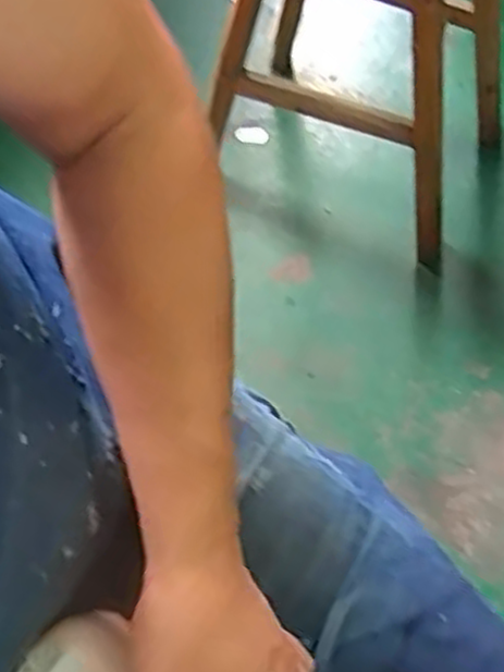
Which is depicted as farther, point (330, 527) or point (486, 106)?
point (486, 106)

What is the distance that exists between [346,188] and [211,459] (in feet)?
3.133

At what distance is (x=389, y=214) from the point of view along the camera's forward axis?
48.34 inches

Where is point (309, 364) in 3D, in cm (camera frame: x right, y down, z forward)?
(8.3, 3.9, 111.0)

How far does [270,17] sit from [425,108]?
604mm

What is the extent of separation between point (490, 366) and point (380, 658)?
71.5 centimetres

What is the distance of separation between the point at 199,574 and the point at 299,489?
0.432 ft

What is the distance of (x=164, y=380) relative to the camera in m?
0.377

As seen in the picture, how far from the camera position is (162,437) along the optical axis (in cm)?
38.2

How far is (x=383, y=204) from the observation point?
123.8cm

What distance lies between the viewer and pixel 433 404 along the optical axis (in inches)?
42.42

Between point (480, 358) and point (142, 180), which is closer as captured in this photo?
point (142, 180)

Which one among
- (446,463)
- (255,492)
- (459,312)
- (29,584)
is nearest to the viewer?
(29,584)

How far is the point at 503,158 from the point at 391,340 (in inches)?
16.05

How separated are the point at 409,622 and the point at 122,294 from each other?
270 mm

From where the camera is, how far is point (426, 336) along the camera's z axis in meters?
1.130

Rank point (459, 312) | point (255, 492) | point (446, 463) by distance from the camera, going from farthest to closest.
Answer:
point (459, 312), point (446, 463), point (255, 492)

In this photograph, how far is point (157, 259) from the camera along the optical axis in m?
0.371

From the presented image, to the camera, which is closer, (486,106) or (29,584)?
(29,584)

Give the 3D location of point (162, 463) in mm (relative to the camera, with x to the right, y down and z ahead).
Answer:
(-41, 60, 383)

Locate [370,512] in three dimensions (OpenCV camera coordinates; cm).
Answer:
(8.0, 11.6, 52.5)

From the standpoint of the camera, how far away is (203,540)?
0.374 metres

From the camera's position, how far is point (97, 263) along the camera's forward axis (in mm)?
377
